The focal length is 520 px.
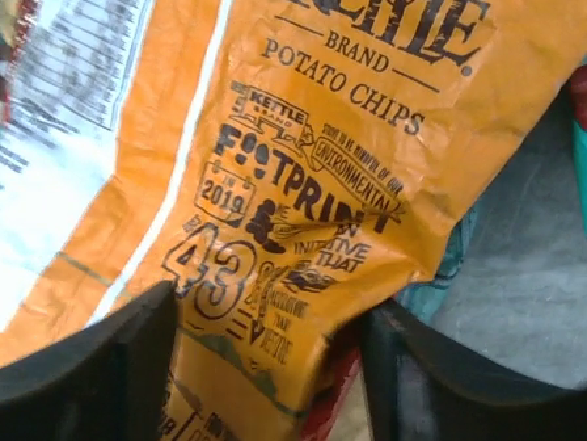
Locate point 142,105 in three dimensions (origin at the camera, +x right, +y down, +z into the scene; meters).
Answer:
(-0.046, -0.034, 0.155)

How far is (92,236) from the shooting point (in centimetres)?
15.7

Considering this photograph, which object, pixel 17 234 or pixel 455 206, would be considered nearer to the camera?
pixel 455 206

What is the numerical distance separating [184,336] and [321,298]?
41 millimetres

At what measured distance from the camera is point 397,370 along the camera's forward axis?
93 millimetres

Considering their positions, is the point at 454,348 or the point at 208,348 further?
the point at 208,348

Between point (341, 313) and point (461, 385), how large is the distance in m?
0.053

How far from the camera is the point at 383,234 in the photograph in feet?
0.405

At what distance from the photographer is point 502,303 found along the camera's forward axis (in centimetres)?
21.0

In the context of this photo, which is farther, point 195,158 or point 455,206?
point 195,158

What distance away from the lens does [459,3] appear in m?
0.112

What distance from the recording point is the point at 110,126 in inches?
6.30

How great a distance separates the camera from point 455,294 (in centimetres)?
21.2

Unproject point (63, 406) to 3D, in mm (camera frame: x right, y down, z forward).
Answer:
(-33, 27, 72)

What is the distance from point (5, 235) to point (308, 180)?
105mm

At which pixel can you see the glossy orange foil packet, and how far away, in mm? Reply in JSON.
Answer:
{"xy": [291, 180], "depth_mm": 130}

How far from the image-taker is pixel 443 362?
8.0 cm

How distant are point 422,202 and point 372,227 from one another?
0.044ft
